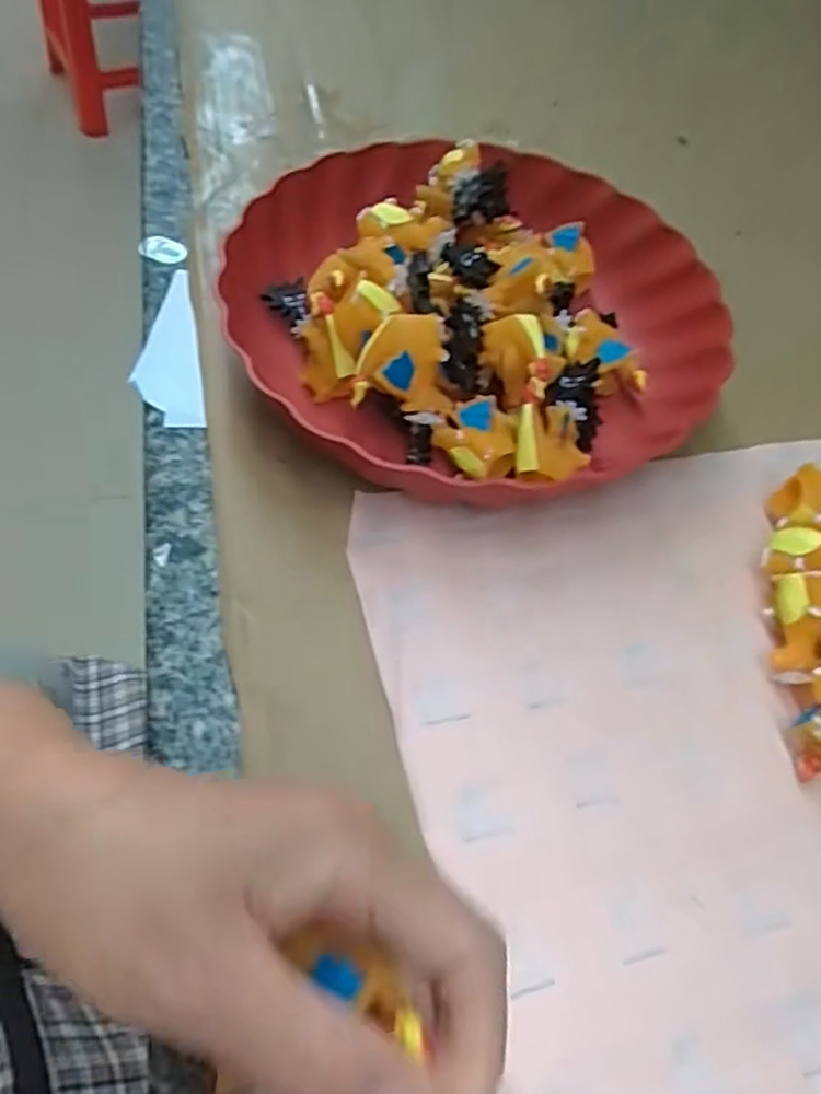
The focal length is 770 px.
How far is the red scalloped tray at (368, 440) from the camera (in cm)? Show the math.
Endpoints: (221, 315), (732, 318)
True size ≈ 25.5 cm
Size in pixels = √((732 − 221)² + (318 − 315)²) = 511 px
Distance = focal length × true size ÷ size in pixels = 770 × 25.5 ÷ 511 = 38.4 cm
